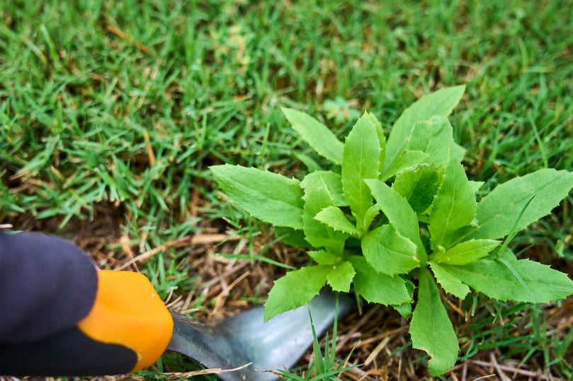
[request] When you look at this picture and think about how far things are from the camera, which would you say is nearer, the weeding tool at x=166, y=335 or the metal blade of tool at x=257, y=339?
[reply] The weeding tool is nearer the lens.
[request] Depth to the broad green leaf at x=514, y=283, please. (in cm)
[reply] That's 35.4 cm.
